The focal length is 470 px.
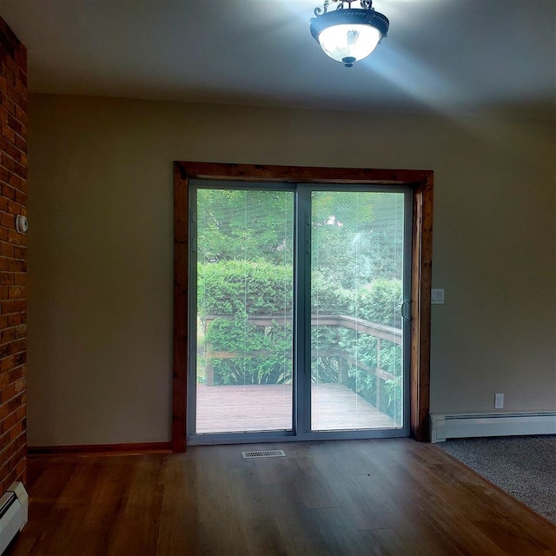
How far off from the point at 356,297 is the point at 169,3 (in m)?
2.35

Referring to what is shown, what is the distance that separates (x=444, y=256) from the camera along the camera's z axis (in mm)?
3617

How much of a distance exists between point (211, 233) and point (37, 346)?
1430mm

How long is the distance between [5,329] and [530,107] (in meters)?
3.76

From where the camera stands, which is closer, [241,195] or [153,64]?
[153,64]

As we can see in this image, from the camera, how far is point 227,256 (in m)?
3.49

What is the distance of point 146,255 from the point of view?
130 inches

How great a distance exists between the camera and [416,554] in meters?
2.08

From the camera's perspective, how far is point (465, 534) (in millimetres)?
2262

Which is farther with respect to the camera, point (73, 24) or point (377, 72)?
point (377, 72)

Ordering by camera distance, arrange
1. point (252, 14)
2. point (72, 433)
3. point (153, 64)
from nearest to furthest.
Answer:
point (252, 14) → point (153, 64) → point (72, 433)

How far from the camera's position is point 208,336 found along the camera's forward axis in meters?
3.48

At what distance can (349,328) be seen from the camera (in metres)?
3.62

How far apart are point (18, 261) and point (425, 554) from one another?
8.19 feet

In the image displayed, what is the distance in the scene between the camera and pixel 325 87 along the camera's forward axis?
307 cm

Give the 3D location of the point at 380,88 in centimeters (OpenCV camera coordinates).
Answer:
(67, -125, 307)

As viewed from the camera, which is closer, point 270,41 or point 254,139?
point 270,41

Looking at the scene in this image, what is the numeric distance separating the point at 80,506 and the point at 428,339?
259 cm

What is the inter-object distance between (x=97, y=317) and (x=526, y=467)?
308cm

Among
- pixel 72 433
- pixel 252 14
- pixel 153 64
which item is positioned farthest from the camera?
pixel 72 433

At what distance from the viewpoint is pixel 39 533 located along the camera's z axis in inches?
88.7

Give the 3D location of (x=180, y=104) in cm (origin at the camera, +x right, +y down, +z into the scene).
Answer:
(-70, -124, 334)

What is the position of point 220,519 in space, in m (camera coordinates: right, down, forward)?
(-0.30, 1.24, 2.40)
